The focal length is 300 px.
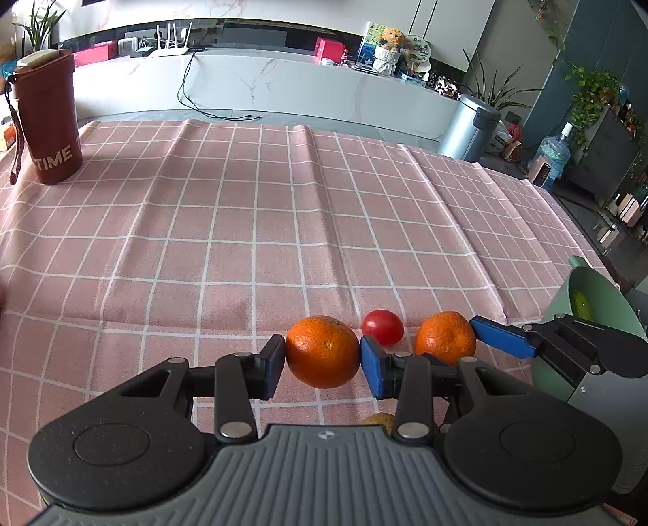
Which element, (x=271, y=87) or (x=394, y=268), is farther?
(x=271, y=87)

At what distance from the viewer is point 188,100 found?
1.24m

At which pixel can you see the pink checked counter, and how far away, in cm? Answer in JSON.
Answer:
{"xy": [284, 227], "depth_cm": 27.1}

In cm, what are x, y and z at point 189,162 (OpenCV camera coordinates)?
(-15.7, -12.5, 30.9)

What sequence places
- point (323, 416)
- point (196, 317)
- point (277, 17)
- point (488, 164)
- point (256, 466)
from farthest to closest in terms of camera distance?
point (488, 164) > point (277, 17) > point (196, 317) > point (323, 416) > point (256, 466)

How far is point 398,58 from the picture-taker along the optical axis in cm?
138.3

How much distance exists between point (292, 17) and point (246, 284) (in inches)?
66.34

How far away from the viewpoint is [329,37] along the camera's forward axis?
4.427 ft

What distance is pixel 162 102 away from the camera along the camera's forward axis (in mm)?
1201

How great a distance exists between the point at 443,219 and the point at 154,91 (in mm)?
1530

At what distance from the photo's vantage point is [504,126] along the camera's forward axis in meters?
1.74

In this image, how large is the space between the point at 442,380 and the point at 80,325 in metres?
0.23

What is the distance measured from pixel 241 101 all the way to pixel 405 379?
5.191ft

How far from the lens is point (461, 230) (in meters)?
0.33

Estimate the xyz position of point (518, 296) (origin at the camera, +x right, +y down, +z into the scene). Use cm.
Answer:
(21.4, 2.9, 28.6)

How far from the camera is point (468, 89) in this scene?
1558 mm

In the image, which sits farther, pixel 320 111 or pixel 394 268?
pixel 320 111

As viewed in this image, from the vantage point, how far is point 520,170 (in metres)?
1.88
